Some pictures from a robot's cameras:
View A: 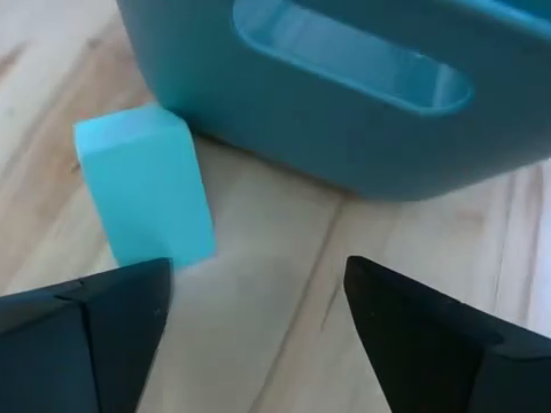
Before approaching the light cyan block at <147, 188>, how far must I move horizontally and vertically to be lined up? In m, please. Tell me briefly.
Approximately 0.031 m left and 0.026 m up.
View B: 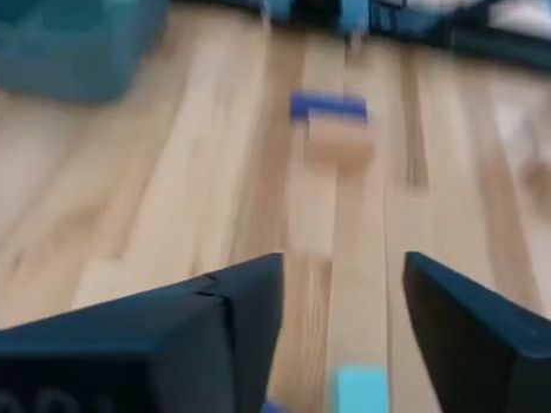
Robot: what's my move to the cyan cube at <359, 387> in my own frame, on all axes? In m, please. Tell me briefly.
0.020 m right, 0.128 m down and 0.083 m forward from the fingertips.
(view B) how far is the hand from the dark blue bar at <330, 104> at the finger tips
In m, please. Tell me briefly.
0.279 m from the fingertips.
